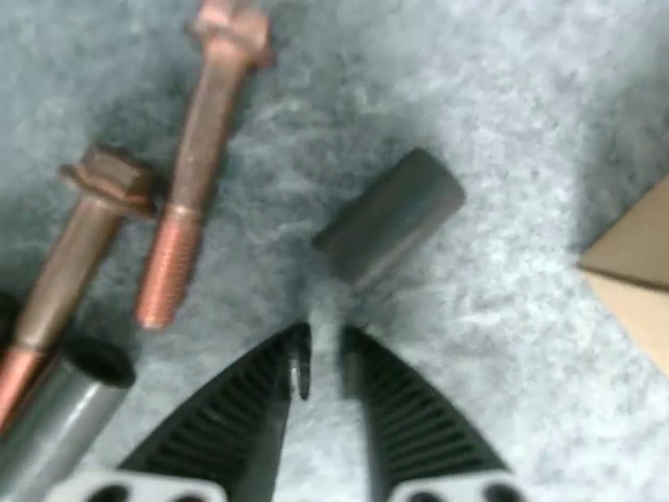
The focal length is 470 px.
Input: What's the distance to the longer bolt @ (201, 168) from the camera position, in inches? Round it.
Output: 4 inches
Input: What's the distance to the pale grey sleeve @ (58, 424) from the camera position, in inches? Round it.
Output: 4 inches
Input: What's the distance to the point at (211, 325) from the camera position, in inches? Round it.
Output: 4 inches
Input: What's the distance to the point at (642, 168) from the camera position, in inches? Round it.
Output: 5 inches
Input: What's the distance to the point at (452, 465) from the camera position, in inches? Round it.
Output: 3 inches
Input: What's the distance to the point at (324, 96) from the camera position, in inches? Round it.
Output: 4 inches
